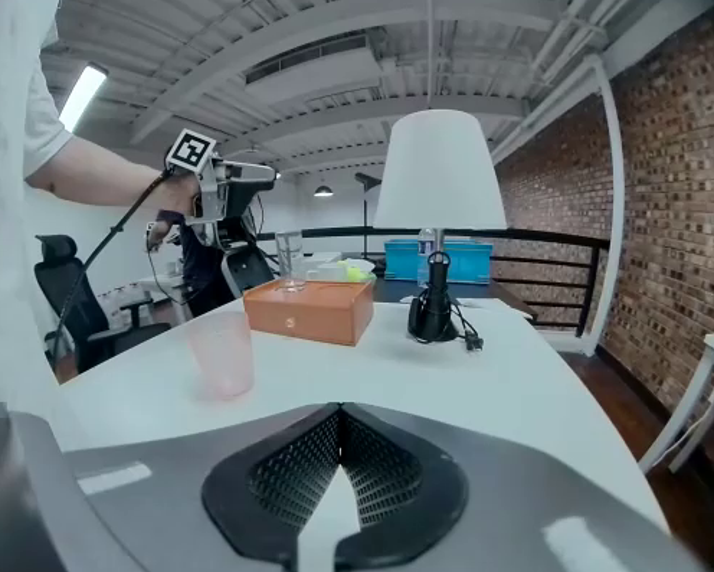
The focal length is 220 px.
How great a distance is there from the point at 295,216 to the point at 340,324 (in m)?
5.603

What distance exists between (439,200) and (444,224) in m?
0.030

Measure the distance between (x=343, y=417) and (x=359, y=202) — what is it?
568.1 cm

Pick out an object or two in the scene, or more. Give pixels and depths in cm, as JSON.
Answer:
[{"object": "lamp", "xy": [442, 177], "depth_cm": 25.5}, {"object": "pink cup", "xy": [222, 353], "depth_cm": 20.9}]

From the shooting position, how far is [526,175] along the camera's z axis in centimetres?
277.7

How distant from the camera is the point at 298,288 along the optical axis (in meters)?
0.454

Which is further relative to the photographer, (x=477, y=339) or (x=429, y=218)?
(x=477, y=339)

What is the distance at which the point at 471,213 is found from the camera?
251 millimetres

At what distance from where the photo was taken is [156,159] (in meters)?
2.480

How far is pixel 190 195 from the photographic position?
11.78 inches

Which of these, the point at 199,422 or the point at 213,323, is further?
the point at 213,323

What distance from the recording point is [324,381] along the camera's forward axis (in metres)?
0.274

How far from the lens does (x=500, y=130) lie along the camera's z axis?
3.402 m

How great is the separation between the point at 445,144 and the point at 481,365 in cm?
31.1

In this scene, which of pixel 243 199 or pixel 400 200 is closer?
pixel 400 200

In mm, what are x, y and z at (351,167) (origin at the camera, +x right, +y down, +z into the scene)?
(-96, -3014, 5200)

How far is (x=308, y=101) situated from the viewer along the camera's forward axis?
2828 mm

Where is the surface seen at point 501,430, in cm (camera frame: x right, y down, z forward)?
(15.5, 14.8, 18.0)
